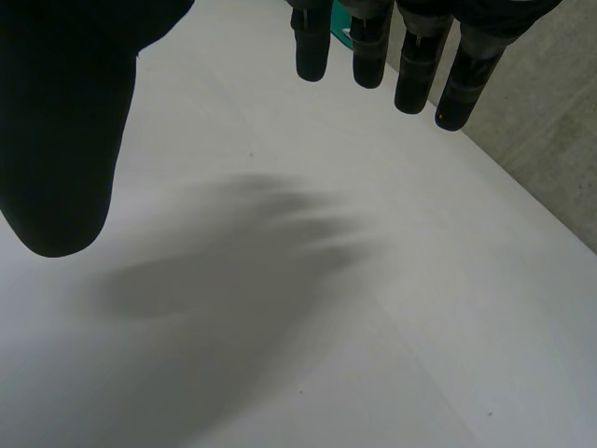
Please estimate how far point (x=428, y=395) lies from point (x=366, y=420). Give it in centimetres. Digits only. 4.5
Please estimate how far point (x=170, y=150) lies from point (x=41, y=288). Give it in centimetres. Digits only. 10.4
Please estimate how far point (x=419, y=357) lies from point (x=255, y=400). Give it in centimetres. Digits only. 10.0
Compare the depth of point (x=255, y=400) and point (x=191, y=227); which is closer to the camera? point (x=255, y=400)
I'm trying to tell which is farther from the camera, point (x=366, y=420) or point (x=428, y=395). point (x=428, y=395)
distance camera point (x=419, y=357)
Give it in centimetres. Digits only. 19.3
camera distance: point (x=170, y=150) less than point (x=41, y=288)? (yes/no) no
